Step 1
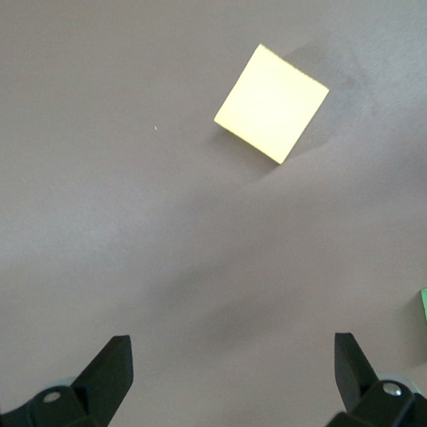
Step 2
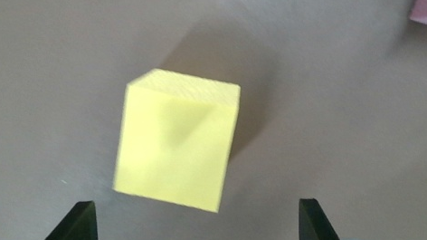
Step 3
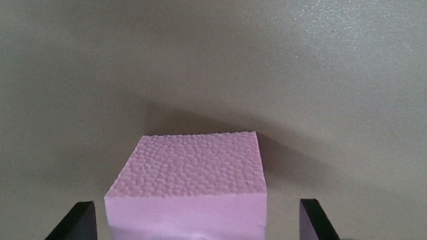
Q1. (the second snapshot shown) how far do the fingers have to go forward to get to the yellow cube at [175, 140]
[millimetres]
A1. About 31 mm

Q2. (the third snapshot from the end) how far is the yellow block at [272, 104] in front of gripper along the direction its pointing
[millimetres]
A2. About 101 mm

